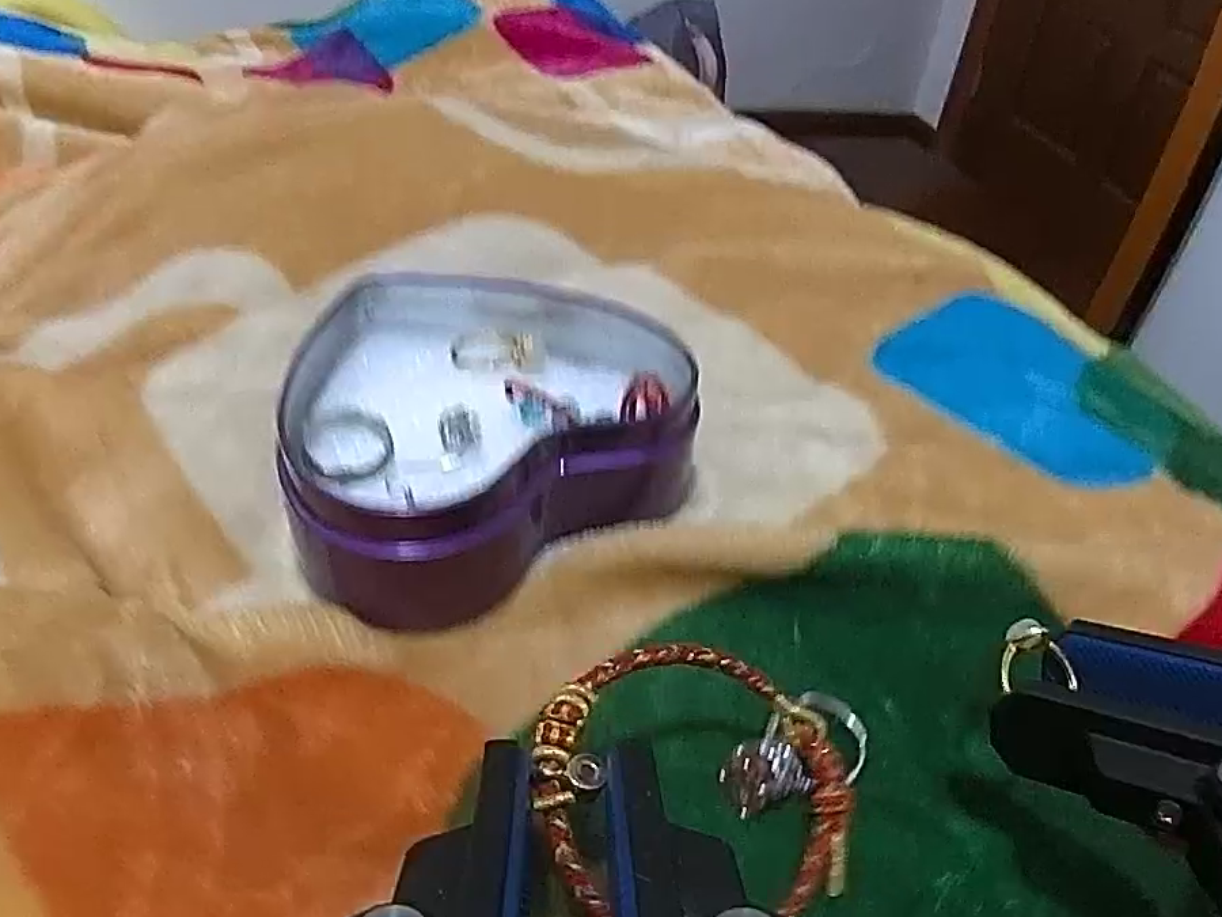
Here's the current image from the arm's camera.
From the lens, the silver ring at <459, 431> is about 19.5 centimetres away.
